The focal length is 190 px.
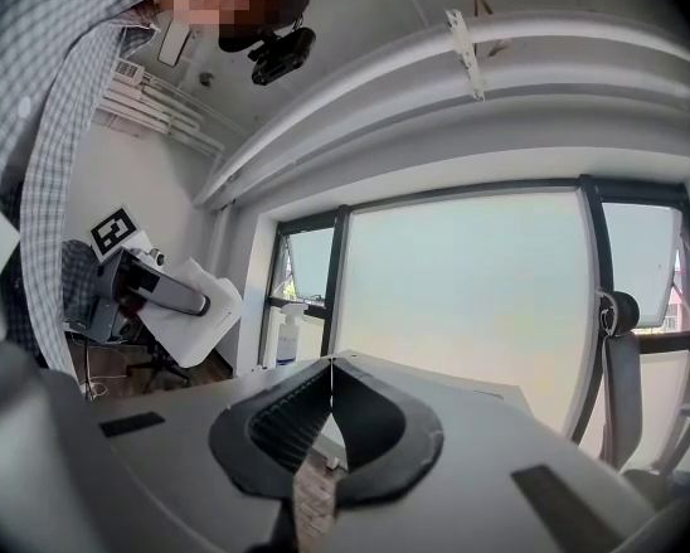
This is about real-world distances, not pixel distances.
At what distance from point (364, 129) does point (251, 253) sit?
1.49 metres

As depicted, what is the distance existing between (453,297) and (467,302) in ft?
0.27

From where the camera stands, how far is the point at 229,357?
1754 mm

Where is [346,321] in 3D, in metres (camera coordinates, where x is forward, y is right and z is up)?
(1.405, 0.015, -0.339)

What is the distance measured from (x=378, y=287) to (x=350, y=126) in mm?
1014

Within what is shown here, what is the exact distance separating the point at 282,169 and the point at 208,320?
1.58m

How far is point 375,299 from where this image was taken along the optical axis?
1.30 meters

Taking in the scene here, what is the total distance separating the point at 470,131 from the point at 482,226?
52.9 centimetres

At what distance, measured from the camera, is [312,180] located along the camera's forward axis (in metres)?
1.38

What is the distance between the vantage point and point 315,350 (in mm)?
1524

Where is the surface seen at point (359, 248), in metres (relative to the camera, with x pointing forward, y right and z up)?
(1.440, 0.111, 0.211)

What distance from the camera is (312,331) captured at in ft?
5.16

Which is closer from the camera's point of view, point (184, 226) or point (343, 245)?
point (343, 245)

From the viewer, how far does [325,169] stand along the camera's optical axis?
130.9 centimetres

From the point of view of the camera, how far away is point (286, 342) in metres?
0.52

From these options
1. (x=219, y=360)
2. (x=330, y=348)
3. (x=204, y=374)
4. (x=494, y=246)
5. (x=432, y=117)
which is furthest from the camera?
(x=219, y=360)

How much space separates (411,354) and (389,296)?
393 millimetres

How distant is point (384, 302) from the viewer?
1263 mm

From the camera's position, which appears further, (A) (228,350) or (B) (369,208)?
(A) (228,350)

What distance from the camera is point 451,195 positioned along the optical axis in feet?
3.49

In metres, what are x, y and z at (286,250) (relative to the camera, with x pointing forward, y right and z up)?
(1.995, -0.635, 0.288)

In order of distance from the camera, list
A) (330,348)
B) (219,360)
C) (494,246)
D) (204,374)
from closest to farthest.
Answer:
(494,246) < (330,348) < (204,374) < (219,360)

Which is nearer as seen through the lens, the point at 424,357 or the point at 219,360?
the point at 424,357
